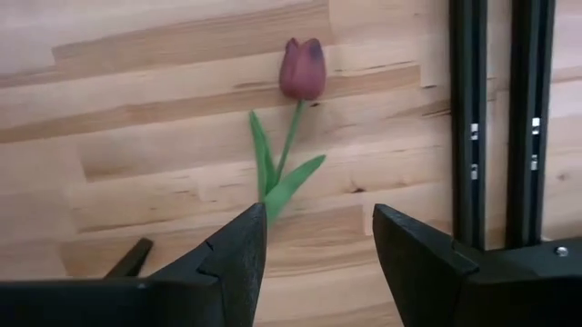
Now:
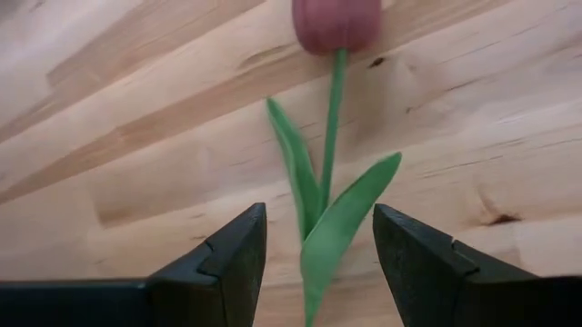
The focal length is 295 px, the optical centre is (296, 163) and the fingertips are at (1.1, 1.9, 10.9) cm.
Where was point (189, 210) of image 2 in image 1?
[176, 172]
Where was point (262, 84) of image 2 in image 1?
[246, 101]
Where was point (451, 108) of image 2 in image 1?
[345, 135]
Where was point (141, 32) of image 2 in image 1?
[159, 44]
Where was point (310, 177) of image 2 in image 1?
[268, 160]
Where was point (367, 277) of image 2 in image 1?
[291, 218]
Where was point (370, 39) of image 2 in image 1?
[317, 96]
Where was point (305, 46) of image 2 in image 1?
[282, 91]
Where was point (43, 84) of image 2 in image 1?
[48, 54]
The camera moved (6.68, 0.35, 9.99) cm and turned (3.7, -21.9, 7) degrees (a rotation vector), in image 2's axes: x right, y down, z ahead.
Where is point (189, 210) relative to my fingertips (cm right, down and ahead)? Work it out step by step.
Same point in image 1: (176, 172)
Lens distortion: small
Corrected for the turn = (176, 172) rotated by (-3.7, 21.9, -7) degrees = (297, 197)
Shift in x = 297 - 189 = 108 px
Pixels from centre = 297 - 296 = 1 px
Depth = (focal length * move right - pixels from centre * move ahead) / shift = (295 * 6.68 - 1 * 9.99) / 108 = (1970.6 - 9.99) / 108 = 1960.61 / 108 = 18.2 cm
Right of the camera = (x - centre x) * depth / focal length = (189 - 296) * 18.2 / 295 = -6.6 cm
Down from the camera = (y - centre y) * depth / focal length = (210 - 163) * 18.2 / 295 = 2.9 cm
Offset = (right, down, depth) - fingertips = (-6.6, 2.9, 18.2) - (1.1, 1.9, 10.9) = (-7.7, 1.0, 7.3) cm
Is that point where the fingertips would close? no
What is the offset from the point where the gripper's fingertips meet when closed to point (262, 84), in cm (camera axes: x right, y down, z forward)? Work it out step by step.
Same point in image 1: (246, 101)
Lens distortion: small
Corrected for the turn = (246, 101) rotated by (-3.7, 21.9, -7) degrees = (354, 120)
Shift in x = 354 - 262 = 92 px
Pixels from centre = 354 - 296 = 58 px
Depth = (focal length * move right - pixels from centre * move ahead) / shift = (295 * 6.68 - 58 * 9.99) / 92 = (1970.6 - 579.42) / 92 = 1391.18 / 92 = 15.1 cm
Right of the camera = (x - centre x) * depth / focal length = (262 - 296) * 15.1 / 295 = -1.7 cm
Down from the camera = (y - centre y) * depth / focal length = (84 - 163) * 15.1 / 295 = -4.0 cm
Offset = (right, down, depth) - fingertips = (-1.7, -4.0, 15.1) - (1.1, 1.9, 10.9) = (-2.8, -5.9, 4.2) cm
Is that point where the fingertips would close? no
